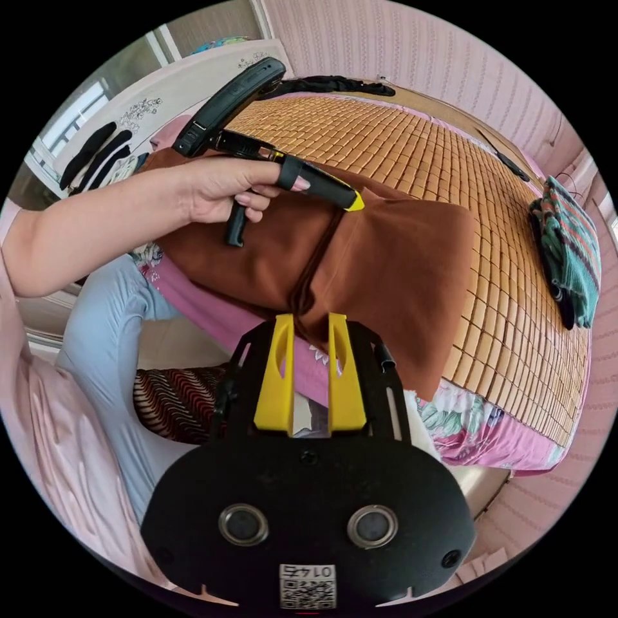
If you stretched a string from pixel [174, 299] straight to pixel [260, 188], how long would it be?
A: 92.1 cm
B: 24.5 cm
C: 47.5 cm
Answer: B
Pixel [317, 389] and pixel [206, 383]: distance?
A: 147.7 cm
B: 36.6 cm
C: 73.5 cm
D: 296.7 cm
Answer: B
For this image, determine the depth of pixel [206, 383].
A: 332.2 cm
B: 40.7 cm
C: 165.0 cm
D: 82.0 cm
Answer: B
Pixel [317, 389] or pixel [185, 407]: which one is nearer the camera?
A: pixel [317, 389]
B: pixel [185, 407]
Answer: A
